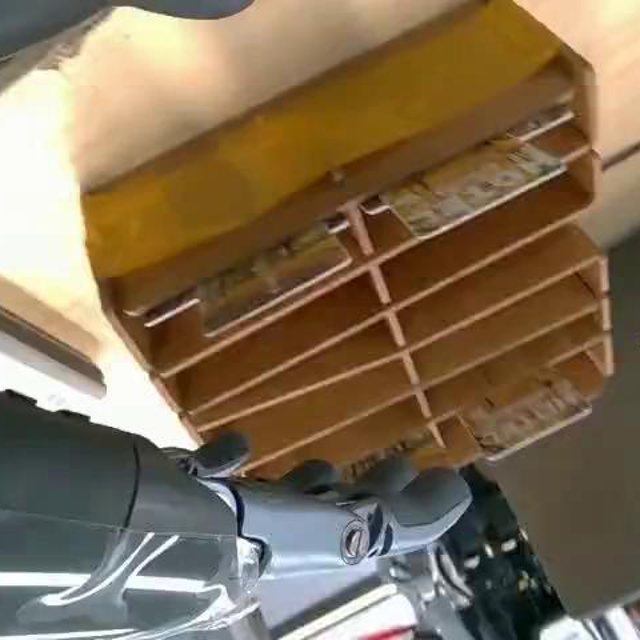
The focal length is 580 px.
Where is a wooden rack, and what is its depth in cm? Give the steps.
Pixel: (348, 372)
Endpoints: (186, 423), (574, 224)
Apparent size = √((574 - 186)² + (423 - 224)²) = 436 px
Actual size ≈ 20.1 cm
Depth = focal length × actual size / apparent size = 580 × 20.1 / 436 = 26.7 cm
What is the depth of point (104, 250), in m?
0.254
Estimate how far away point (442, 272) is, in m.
0.251
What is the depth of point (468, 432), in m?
0.287
